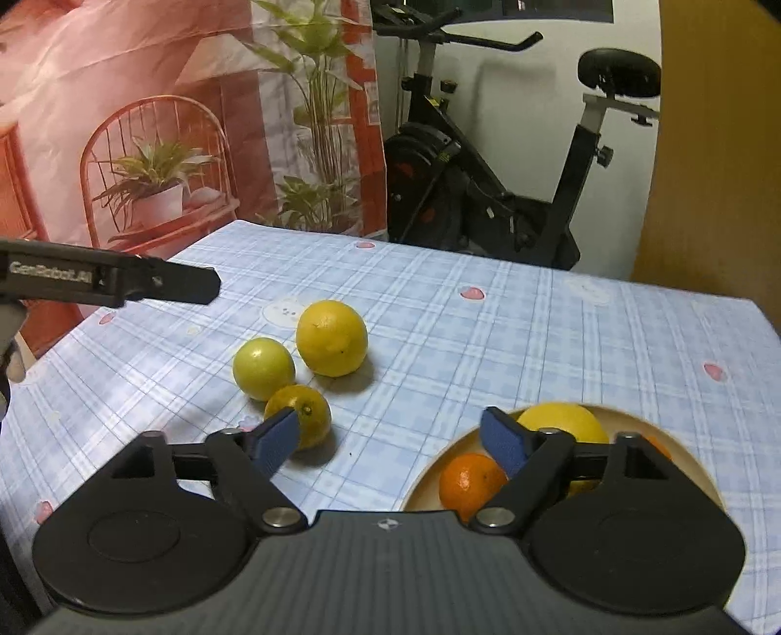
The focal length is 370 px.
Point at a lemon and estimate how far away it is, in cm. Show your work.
Pixel: (332, 338)
Edge pixels: (331, 300), (331, 377)
Size in the image = 377 - 300 = 77 px
Real size ~ 5.6 cm
Depth = focal length * real size / size in the image = 370 * 5.6 / 77 = 26.9 cm
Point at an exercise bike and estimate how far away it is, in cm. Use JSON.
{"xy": [448, 201], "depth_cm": 113.1}
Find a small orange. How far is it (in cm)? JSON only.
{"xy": [470, 479], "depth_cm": 16.6}
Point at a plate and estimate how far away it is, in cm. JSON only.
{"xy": [424, 495], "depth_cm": 17.6}
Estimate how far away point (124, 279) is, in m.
0.130
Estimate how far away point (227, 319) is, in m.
0.359
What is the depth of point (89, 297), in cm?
11.2
